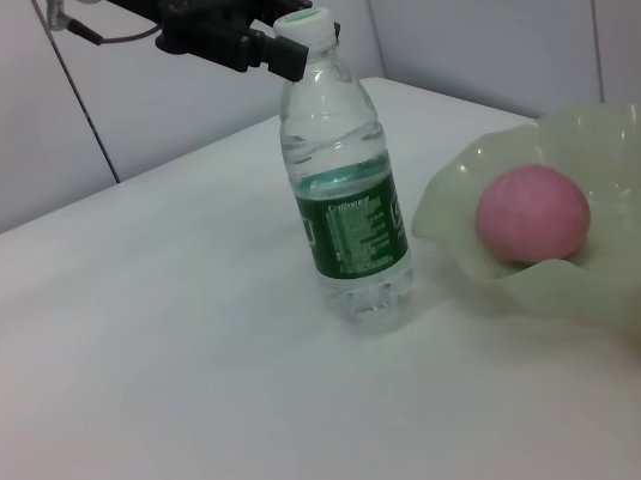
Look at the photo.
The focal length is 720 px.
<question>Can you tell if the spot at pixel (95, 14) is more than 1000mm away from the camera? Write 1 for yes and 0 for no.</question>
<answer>0</answer>
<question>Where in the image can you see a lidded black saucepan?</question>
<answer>This image doesn't seem to have a lidded black saucepan in it.</answer>
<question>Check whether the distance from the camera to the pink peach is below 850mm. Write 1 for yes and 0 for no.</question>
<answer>1</answer>
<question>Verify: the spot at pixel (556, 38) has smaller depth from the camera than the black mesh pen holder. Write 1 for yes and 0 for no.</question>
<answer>This image doesn't seem to have a black mesh pen holder in it.</answer>
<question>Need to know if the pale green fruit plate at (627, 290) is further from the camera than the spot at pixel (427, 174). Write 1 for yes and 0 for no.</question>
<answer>0</answer>
